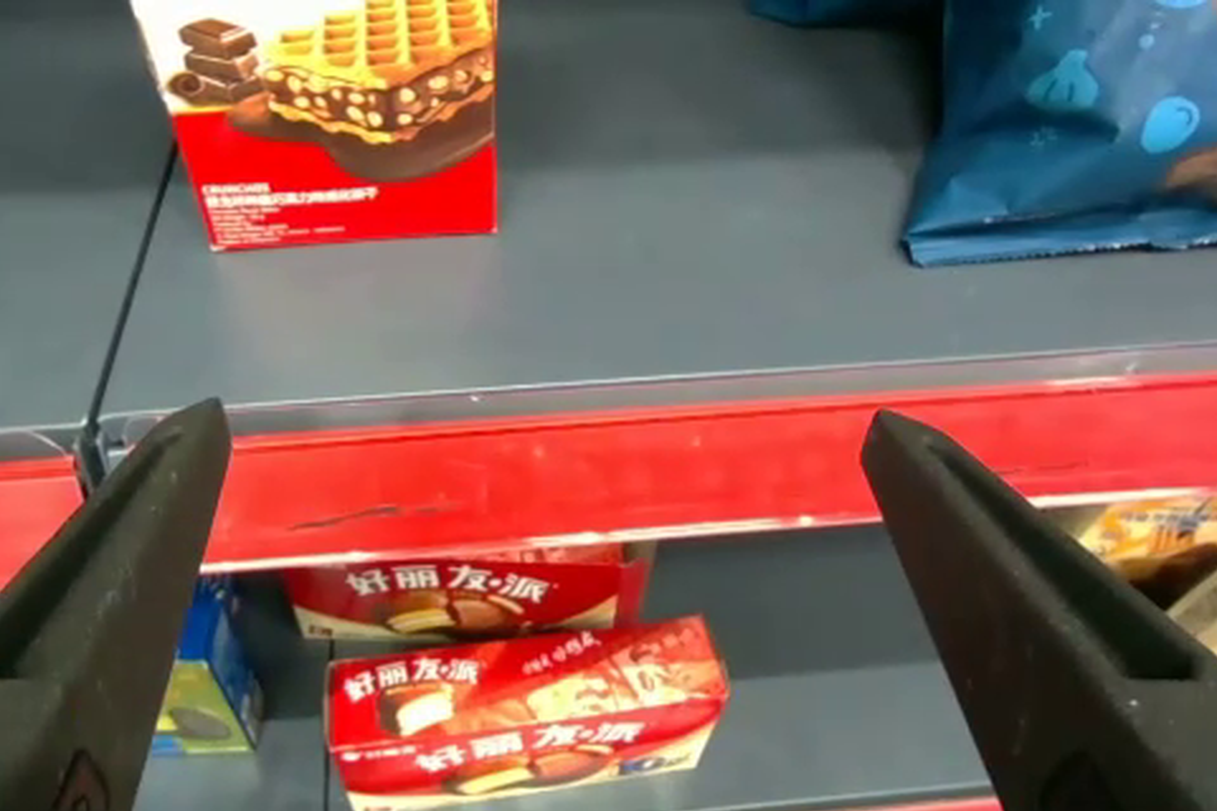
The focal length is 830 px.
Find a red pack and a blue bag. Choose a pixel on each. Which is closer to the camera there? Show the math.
Red pack: at (510, 718), depth: about 48.8 cm
Blue bag: at (1124, 105), depth: about 23.7 cm
Compare the depths: 23.7 < 48.8
Answer: blue bag
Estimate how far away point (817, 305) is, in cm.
25.7
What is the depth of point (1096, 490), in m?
0.245
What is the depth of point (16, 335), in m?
0.248
